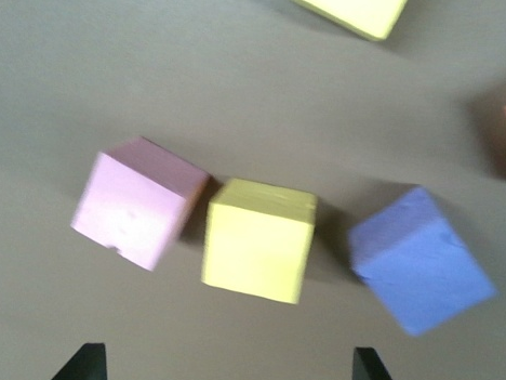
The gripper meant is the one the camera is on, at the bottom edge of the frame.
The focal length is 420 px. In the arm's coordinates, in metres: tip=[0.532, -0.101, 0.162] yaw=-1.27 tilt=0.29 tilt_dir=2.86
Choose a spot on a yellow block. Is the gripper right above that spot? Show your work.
Yellow block: pixel (258, 237)
Where the gripper would land: (267, 252)
Error right in the picture ≈ -0.005 m
Error up in the picture ≈ 0.010 m
Picture right, in the arm's axes = (cos(yaw), sin(yaw)) = (cos(-1.27), sin(-1.27)) = (0.296, -0.955)
Picture up, in the arm's axes = (-sin(yaw), cos(yaw)) = (0.955, 0.296)
Move = error right * picture right + error up * picture up = -0.005 * (0.296, -0.955) + 0.010 * (0.955, 0.296) = (0.008, 0.008) m
Target = tip + move = (0.532, -0.101) + (0.008, 0.008) = (0.540, -0.093) m
Length of the move = sqrt(0.008^2 + 0.008^2) = 0.011 m
Lined up (within 0.02 m)? 0.011 < 0.02, so yes
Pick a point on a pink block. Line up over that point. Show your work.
Pink block: pixel (141, 194)
Where the gripper would land: (267, 252)
Error right in the picture ≈ -0.081 m
Error up in the picture ≈ 0.036 m
Picture right, in the arm's axes = (cos(yaw), sin(yaw)) = (cos(-1.27), sin(-1.27)) = (0.296, -0.955)
Picture up, in the arm's axes = (-sin(yaw), cos(yaw)) = (0.955, 0.296)
Move = error right * picture right + error up * picture up = -0.081 * (0.296, -0.955) + 0.036 * (0.955, 0.296) = (0.010, 0.088) m
Target = tip + move = (0.532, -0.101) + (0.010, 0.088) = (0.542, -0.013) m
Length of the move = sqrt(0.010^2 + 0.088^2) = 0.089 m
Lined up to begin with (within 0.02 m)? 0.089 >= 0.02, so no
